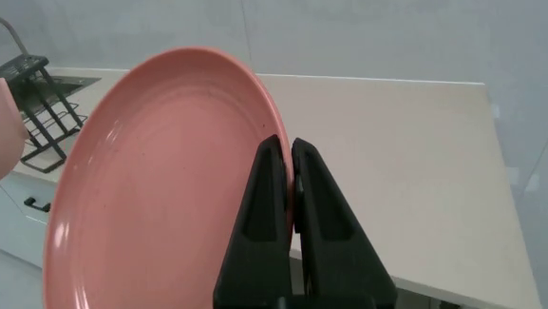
What is the distance between the camera and the plate located at (x=162, y=175)?
6.4 inches
What is the distance between the camera and the sink faucet located at (x=12, y=31)?
48.9 inches
What is the distance between the camera and the spot at (x=29, y=265)?
55.5 inches
What is the distance between the camera and the spot at (x=289, y=87)?
33.4 inches
What is the distance between the camera and the spot at (x=172, y=305)?
5.5 inches
What is the distance between the camera and the spot at (x=198, y=175)?
6.0 inches
Give me the depth of the spot at (x=367, y=222).
17.7 inches
